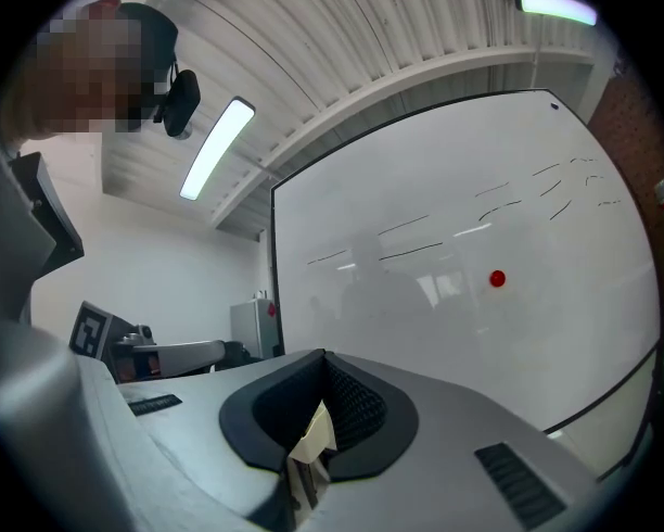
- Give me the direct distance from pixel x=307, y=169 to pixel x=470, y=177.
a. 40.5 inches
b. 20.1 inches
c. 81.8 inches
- b.
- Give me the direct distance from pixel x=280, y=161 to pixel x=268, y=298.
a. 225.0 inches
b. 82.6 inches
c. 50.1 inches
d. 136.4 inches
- b.
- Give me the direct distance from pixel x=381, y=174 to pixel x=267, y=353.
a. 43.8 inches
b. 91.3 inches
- b.
